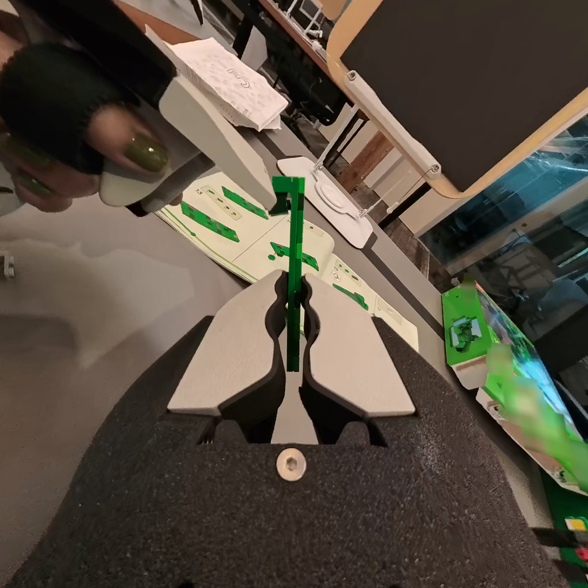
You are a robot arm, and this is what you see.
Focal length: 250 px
What's the front-to-back distance from the spot at pixel (67, 219) to the spot at pixel (480, 144), relative to the camera in centimeters? Leave out the unit.
Answer:
19.1
For this image, determine the depth of the spot at pixel (89, 184). Give it in centimeters. Leave out the unit.
Answer:
12.2
What is the depth value of the spot at pixel (532, 235) in centimeters? Leave out the unit.
Answer:
314.5
How far does the camera sit from the spot at pixel (558, 339) in centimeters? Leave out the unit.
Answer:
83.5
